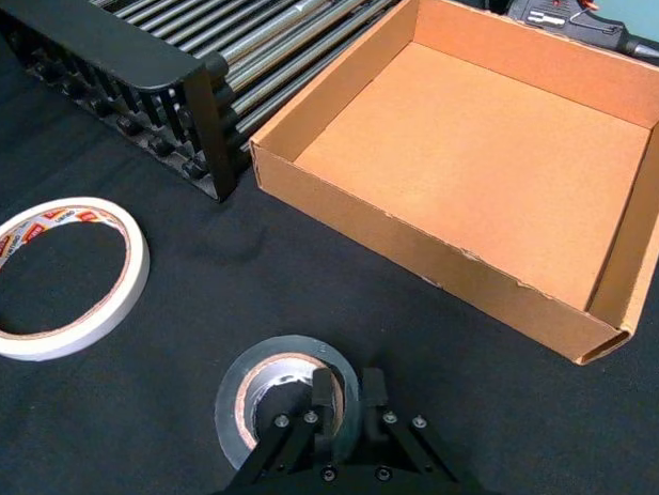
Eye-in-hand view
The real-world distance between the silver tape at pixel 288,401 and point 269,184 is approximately twelve centimetres.
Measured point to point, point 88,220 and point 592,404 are twenty-eight centimetres apart.
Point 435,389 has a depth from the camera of nineteen centimetres.
